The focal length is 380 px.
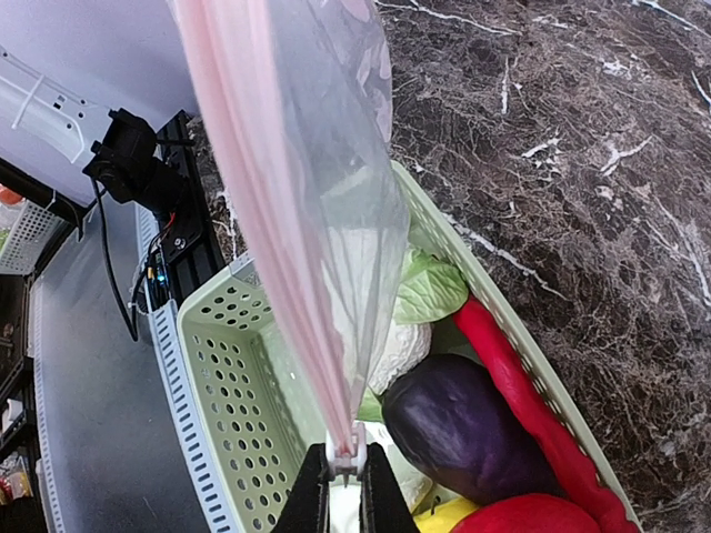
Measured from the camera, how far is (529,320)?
0.253 metres

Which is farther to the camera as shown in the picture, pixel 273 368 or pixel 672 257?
pixel 273 368

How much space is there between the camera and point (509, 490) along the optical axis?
162 mm

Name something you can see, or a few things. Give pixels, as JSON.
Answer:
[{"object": "zipper", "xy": [272, 255]}]

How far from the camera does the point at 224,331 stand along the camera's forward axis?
315 millimetres

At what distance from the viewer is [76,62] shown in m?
0.425

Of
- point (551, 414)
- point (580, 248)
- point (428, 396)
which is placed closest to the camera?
point (551, 414)

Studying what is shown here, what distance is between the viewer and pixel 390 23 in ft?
1.452

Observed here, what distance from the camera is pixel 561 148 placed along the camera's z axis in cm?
28.5

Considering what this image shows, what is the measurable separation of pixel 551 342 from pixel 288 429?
0.705 ft

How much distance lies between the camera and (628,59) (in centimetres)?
28.0

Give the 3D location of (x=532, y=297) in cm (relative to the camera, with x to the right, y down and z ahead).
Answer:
(13.8, 2.2, 25.7)

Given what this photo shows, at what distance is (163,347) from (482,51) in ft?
1.607

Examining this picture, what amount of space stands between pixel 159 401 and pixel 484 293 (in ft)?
1.160

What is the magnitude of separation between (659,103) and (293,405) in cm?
43.8

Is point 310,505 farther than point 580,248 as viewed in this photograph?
No

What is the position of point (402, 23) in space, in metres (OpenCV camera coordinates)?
(0.077, -0.325, 0.433)

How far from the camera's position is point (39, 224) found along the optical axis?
0.619m
